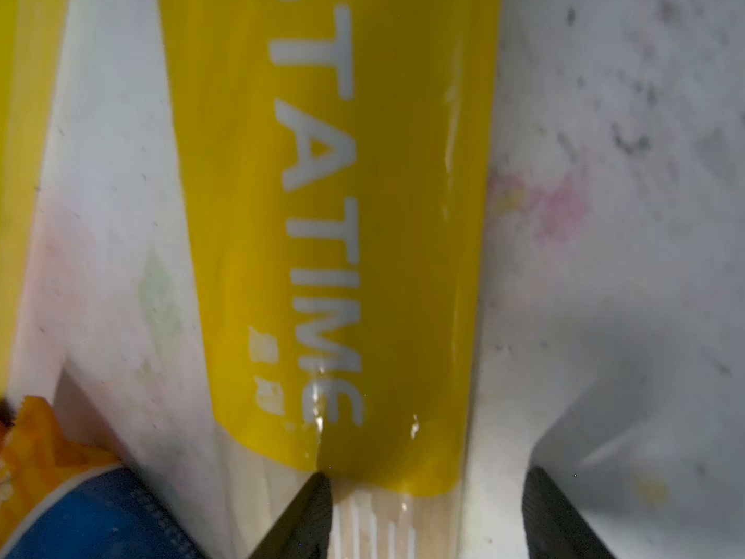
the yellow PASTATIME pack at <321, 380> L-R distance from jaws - left: 2 centimeters
